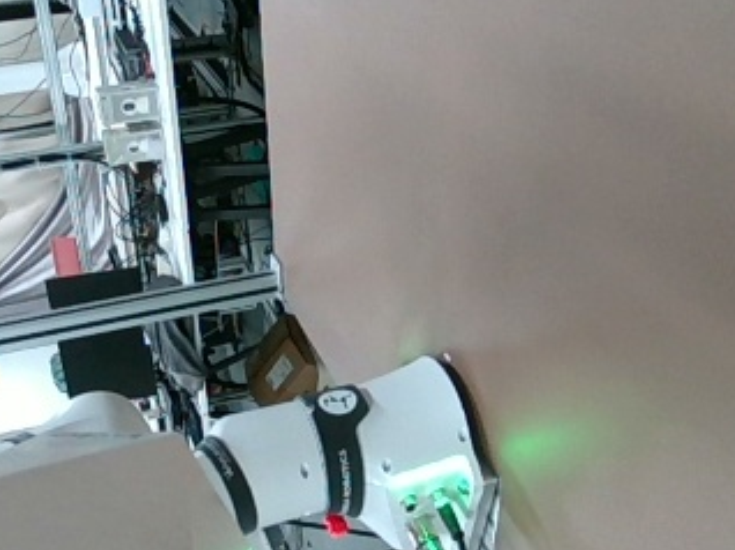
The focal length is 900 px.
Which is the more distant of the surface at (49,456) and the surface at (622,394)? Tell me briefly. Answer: Probably the surface at (622,394).
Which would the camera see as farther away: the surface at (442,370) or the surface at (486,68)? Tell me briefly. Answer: the surface at (442,370)
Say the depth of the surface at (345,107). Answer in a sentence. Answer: That's 1062 mm.
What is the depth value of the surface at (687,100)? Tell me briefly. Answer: Roughly 519 mm.
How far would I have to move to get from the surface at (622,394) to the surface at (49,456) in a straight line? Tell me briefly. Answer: ~521 mm
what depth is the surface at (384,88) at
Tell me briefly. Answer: About 940 mm.
